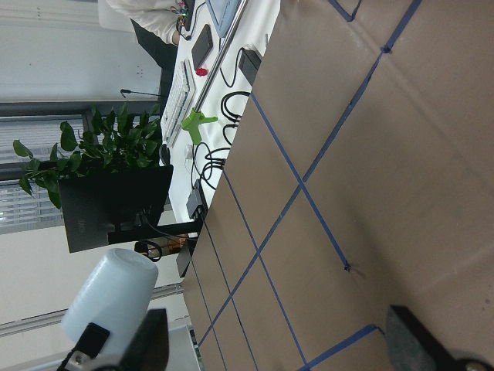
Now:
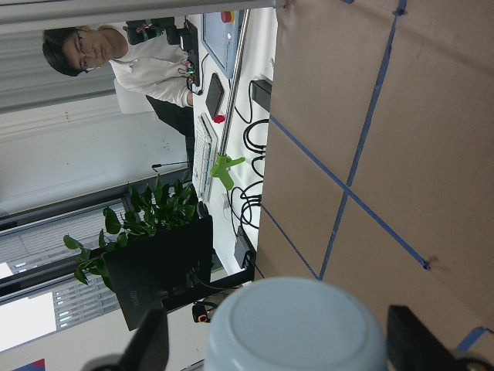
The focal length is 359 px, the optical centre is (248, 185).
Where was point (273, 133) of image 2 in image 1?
[250, 109]
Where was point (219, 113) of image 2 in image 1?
[203, 66]
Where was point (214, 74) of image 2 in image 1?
[206, 25]
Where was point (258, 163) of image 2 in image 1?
[229, 130]
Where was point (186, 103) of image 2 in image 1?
[171, 41]
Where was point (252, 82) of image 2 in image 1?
[242, 49]
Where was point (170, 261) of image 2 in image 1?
[123, 199]
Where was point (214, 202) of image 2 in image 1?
[178, 150]
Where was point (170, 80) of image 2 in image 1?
[160, 12]
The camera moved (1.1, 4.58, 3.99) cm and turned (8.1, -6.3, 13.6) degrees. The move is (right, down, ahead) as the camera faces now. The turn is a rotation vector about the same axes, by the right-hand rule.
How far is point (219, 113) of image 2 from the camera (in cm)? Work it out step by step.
In image 1: (203, 66)
Lens distortion: small
Corrected for the turn = (203, 66) rotated by (-8.1, 6.3, -13.6) degrees = (224, 129)
Disparity in y = 129 − 113 = 16 px
Pixels from centre = 129 − 185 = -56 px
Depth = (focal length × move down − pixels from centre × move ahead) / disparity = (359 × 4.58 − (-56) × 3.99) / 16 = (1644.22 − (-223.44)) / 16 = 1867.66 / 16 = 116.7 cm
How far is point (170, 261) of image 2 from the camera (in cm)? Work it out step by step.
In image 1: (123, 199)
Lens distortion: small
Corrected for the turn = (123, 199) rotated by (-8.1, 6.3, -13.6) degrees = (176, 273)
Disparity in y = 273 − 261 = 12 px
Pixels from centre = 273 − 185 = 88 px
Depth = (focal length × move down − pixels from centre × move ahead) / disparity = (359 × 4.58 − 88 × 3.99) / 12 = (1644.22 − 351.12) / 12 = 1293.1 / 12 = 107.8 cm
